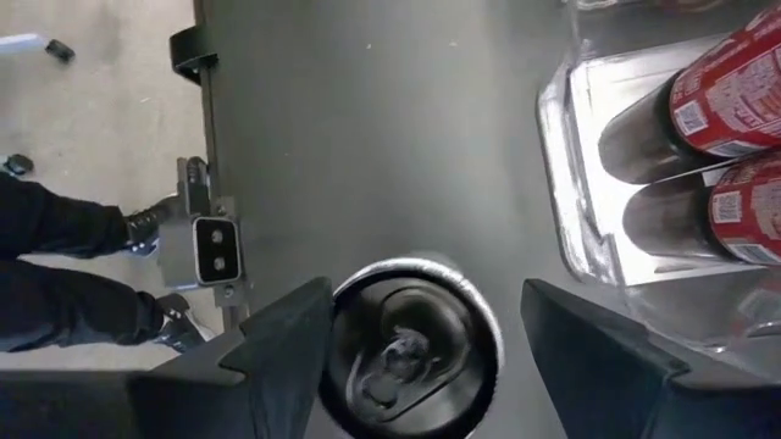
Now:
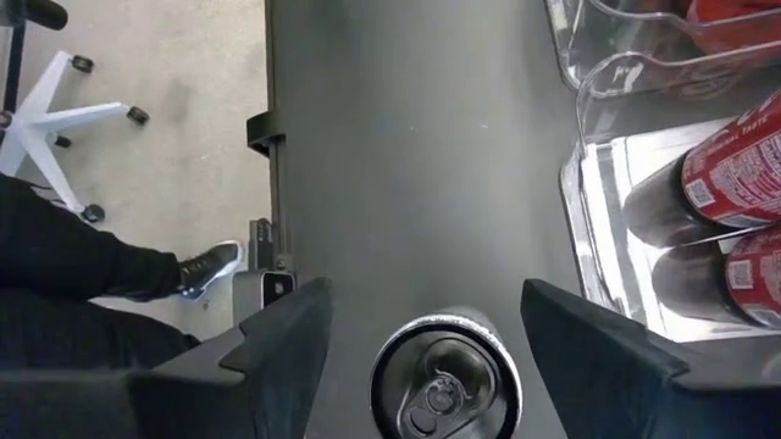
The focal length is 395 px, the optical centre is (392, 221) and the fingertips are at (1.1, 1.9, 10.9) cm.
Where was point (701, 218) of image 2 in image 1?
[686, 148]
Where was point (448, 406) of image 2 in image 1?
[411, 372]
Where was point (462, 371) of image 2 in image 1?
[428, 327]
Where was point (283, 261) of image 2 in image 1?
[224, 206]
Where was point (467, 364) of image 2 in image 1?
[435, 317]
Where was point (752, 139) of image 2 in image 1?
[765, 45]
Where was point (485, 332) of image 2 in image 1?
[455, 278]
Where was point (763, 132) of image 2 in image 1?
[778, 35]
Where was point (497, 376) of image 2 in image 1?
[472, 331]
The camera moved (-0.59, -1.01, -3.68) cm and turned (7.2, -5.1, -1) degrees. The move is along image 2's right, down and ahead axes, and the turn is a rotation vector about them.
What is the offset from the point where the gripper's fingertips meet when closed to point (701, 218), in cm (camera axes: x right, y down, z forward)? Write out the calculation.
Same point in image 1: (686, 148)
Lens distortion: small
Corrected for the turn = (686, 148) rotated by (-7.2, 5.1, 1) degrees = (740, 201)
Disparity in x = 740 - 701 = 39 px
Pixels from centre = 740 - 392 = 348 px
Depth = (focal length × move right - pixels from centre × move ahead) / disparity = (395 × (-0.59) - 348 × (-3.68)) / 39 = (-233.05 - (-1280.64)) / 39 = 1047.59 / 39 = 26.9 cm
Right of the camera ≈ 21.3 cm
Down from the camera ≈ -0.2 cm
From the fingertips = (right, down, depth) - fingertips = (21.3, -0.2, 26.9) - (1.1, 1.9, 10.9) = (20.2, -2.1, 16.0) cm
Between the fingers? no
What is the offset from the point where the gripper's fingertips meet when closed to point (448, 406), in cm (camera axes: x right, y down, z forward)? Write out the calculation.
Same point in image 1: (411, 372)
Lens distortion: small
Corrected for the turn = (411, 372) rotated by (-7.2, 5.1, 1) degrees = (445, 434)
Disparity in y = 434 - 406 = 28 px
Pixels from centre = 434 - 221 = 213 px
Depth = (focal length × move down - pixels from centre × move ahead) / disparity = (395 × (-1.01) - 213 × (-3.68)) / 28 = (-398.95 - (-783.84)) / 28 = 384.89 / 28 = 13.7 cm
Right of the camera = (x - centre x) × depth / focal length = (448 - 392) × 13.7 / 395 = 1.9 cm
Down from the camera = (y - centre y) × depth / focal length = (406 - 221) × 13.7 / 395 = 6.4 cm
From the fingertips = (right, down, depth) - fingertips = (1.9, 6.4, 13.7) - (1.1, 1.9, 10.9) = (0.8, 4.5, 2.8) cm
Between the fingers? no
